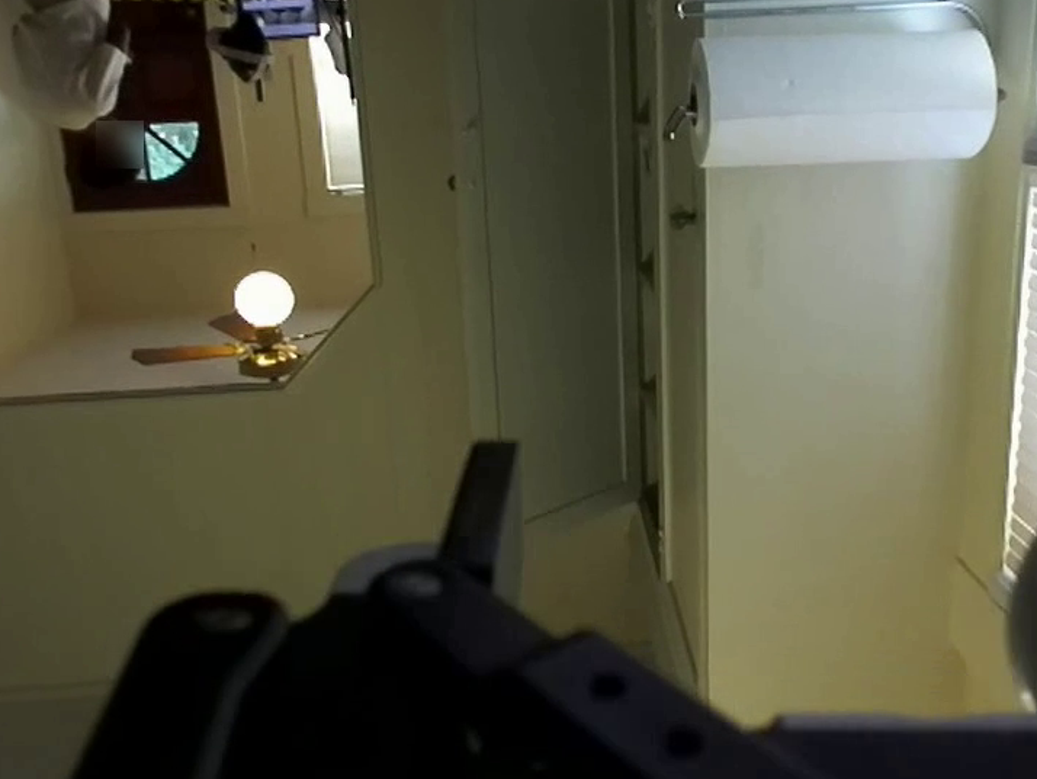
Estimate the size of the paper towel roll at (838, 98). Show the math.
Real size ≈ 30.5 cm
Opposite edges: (695, 102), (995, 94)
Size in pixels = √((995 − 695)² + (102 − 94)²) = 300 px
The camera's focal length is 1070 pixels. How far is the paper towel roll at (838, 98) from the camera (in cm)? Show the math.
Depth = focal length × real size ÷ size in pixels = 1070 × 30.5 ÷ 300 = 108.8 cm
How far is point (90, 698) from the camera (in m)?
2.379
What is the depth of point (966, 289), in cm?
123.4
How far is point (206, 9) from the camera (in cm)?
449.0
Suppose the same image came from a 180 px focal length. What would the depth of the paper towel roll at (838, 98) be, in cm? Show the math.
Depth = focal length × real size ÷ size in pixels = 180 × 30.5 ÷ 300 = 18.3 cm
